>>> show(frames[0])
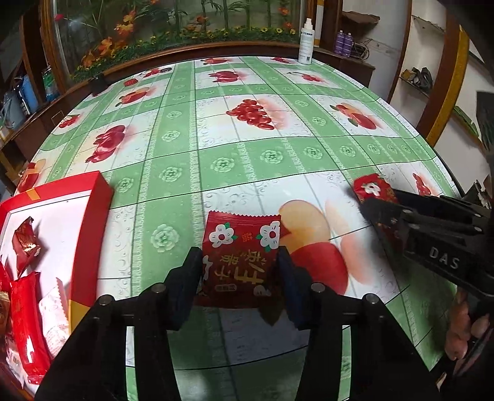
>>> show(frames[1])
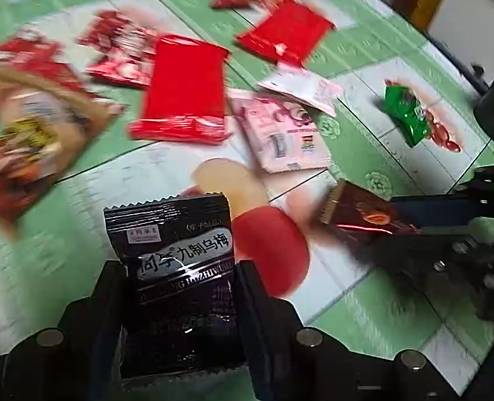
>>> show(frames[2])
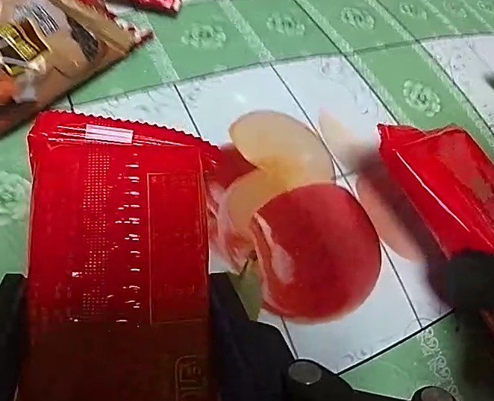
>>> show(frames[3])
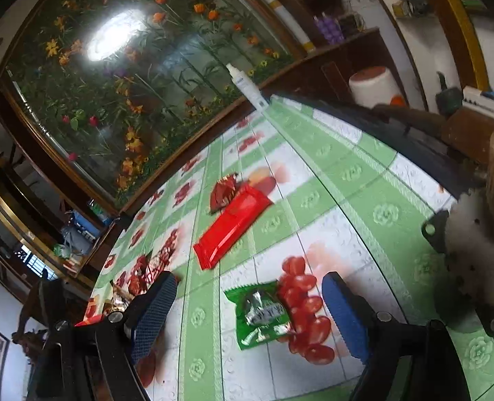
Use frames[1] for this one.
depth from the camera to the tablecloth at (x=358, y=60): The camera's distance to the tablecloth at (x=358, y=60) comes out to 32 cm.
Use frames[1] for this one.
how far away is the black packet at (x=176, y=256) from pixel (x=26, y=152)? Measured in 3D, the distance from pixel (x=26, y=152) to the black packet at (x=176, y=256) is 10 cm.
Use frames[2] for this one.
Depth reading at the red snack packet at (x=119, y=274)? The camera is separated from the red snack packet at (x=119, y=274) by 11 cm.
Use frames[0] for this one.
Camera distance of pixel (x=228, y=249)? The camera sees pixel (x=228, y=249) at a depth of 12 cm.
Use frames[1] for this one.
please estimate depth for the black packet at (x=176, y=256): In camera coordinates, the black packet at (x=176, y=256) has a depth of 12 cm.
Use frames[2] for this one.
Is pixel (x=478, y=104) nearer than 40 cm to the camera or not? yes
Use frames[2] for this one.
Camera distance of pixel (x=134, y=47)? The range from the camera to pixel (x=134, y=47) is 21 cm.
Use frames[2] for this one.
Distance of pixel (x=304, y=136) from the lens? The camera is separated from pixel (x=304, y=136) by 19 cm.
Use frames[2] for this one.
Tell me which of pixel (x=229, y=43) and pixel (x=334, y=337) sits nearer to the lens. Between pixel (x=229, y=43) and pixel (x=334, y=337), the one that comes first in depth is pixel (x=334, y=337).
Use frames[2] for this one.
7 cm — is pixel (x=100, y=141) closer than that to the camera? no
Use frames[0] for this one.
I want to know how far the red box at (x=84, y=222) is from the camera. From where the picture was taken, the red box at (x=84, y=222) is about 11 cm away.
